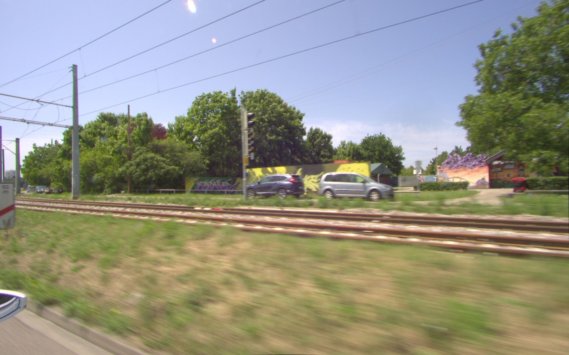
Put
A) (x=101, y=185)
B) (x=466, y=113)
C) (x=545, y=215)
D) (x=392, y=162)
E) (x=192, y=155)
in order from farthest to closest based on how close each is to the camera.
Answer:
1. (x=392, y=162)
2. (x=101, y=185)
3. (x=192, y=155)
4. (x=466, y=113)
5. (x=545, y=215)

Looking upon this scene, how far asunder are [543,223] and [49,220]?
501 inches

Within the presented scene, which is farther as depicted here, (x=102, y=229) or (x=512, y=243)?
(x=102, y=229)

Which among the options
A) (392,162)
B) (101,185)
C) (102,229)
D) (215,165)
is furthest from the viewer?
(392,162)

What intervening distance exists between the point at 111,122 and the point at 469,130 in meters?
52.8

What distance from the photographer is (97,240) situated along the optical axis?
5.16 metres

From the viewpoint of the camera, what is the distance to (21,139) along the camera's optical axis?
38307 millimetres

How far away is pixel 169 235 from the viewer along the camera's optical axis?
4.91 metres

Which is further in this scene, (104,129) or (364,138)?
(364,138)

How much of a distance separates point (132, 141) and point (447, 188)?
126ft

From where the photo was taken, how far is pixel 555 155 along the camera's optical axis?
16.9 metres

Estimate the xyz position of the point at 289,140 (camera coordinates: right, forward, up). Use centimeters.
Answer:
(79, 4414, 613)

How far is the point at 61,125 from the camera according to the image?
23935 millimetres

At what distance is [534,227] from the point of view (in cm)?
652

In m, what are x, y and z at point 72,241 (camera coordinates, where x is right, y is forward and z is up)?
(-3.89, 5.32, -1.04)

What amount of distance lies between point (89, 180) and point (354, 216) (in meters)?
41.6

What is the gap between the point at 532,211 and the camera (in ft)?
27.5

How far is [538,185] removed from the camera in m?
28.7

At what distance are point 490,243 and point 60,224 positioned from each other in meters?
8.85

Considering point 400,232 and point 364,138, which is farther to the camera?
point 364,138

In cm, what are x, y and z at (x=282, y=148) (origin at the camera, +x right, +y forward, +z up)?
(-28, 4346, 497)

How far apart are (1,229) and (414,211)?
36.7 ft

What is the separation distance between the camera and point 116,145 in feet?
113
